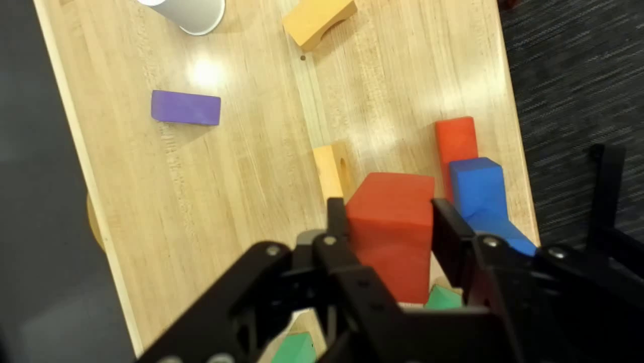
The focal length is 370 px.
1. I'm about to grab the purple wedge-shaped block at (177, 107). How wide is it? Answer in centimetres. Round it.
4 centimetres.
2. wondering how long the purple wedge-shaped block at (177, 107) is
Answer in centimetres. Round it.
8 centimetres.
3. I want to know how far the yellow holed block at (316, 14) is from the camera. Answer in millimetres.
402 millimetres.
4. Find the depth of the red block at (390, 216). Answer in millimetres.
154 millimetres.
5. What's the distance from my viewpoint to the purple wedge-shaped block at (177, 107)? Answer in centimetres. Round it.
46 centimetres.
